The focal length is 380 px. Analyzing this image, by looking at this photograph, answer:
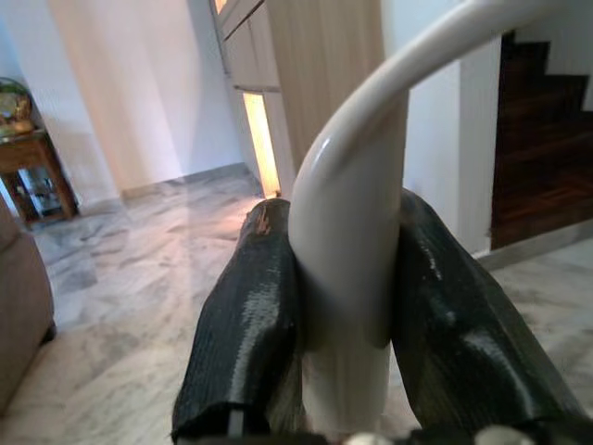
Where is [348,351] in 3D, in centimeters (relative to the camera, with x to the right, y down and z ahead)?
(1.0, 2.8, 7.6)

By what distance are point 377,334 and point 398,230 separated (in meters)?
0.022

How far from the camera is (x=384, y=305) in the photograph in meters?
0.072

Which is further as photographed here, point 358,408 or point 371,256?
point 358,408

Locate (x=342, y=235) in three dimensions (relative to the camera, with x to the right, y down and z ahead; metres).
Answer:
(0.008, 0.003, 0.064)

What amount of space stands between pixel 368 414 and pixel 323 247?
0.058 m

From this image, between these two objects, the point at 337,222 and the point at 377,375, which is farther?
the point at 377,375

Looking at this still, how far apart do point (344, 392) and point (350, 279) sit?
0.034 meters

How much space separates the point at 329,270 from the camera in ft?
0.223

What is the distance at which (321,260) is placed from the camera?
2.67 inches

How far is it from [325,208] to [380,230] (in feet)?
0.035

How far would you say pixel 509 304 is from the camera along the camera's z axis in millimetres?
67

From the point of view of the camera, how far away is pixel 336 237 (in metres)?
0.064

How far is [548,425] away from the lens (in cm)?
7.2

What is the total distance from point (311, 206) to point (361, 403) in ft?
0.185

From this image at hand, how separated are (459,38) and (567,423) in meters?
0.084

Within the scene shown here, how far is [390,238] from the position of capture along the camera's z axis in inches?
2.62

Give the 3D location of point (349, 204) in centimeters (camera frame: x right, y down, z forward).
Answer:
(0.9, -0.2, 6.2)

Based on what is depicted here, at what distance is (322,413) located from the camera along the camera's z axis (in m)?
0.089

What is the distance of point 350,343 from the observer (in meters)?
0.075
